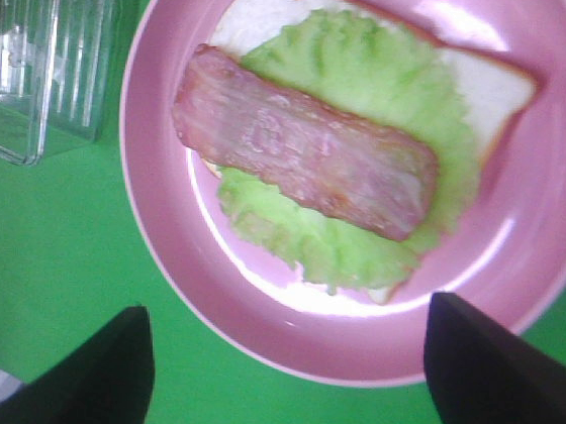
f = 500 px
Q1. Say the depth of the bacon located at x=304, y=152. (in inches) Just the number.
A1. 8.4

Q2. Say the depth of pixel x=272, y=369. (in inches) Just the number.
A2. 11.4

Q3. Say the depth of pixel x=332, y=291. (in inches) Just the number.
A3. 9.1

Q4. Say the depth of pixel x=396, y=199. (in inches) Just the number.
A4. 7.9

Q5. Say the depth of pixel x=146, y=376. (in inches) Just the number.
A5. 4.5

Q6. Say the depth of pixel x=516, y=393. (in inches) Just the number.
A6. 3.2

